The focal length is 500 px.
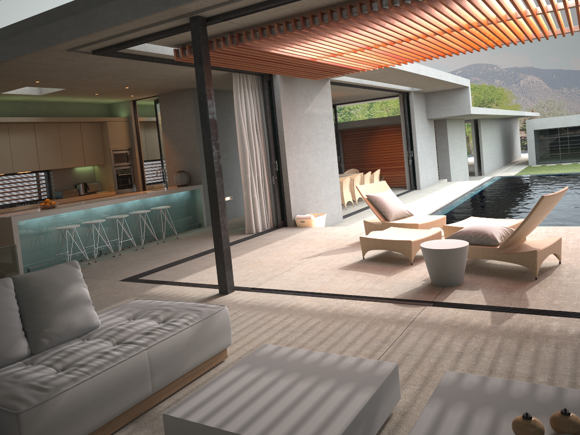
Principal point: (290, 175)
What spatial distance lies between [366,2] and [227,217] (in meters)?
7.17

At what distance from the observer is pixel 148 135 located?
12452mm

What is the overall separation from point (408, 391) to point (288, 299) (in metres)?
2.13

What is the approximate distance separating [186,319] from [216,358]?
1.30 ft

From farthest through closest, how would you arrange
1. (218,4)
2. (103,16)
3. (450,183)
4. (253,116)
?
(450,183), (253,116), (103,16), (218,4)

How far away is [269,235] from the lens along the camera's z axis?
8.85 metres

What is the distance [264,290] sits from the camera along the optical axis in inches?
212

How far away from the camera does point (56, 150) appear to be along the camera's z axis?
1031 cm

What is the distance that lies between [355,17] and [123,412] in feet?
13.8

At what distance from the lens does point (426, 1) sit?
481 centimetres

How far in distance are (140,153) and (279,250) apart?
560 centimetres

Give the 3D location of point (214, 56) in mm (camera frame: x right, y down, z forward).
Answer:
(-994, -1559, 6581)

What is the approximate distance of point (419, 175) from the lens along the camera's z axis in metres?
16.6

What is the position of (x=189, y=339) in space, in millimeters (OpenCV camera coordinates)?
(-657, 1073, 3273)

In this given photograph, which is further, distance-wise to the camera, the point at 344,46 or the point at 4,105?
the point at 4,105

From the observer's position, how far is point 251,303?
4959 mm

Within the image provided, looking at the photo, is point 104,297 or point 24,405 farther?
point 104,297

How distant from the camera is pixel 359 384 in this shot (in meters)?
2.57

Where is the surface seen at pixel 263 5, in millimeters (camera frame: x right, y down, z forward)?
(-266, -1680, 4943)

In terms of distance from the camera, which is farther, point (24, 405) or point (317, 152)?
point (317, 152)

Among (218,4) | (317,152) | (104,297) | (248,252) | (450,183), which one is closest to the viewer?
(218,4)

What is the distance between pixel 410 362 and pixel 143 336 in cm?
175

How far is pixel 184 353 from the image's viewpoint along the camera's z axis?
10.6 feet
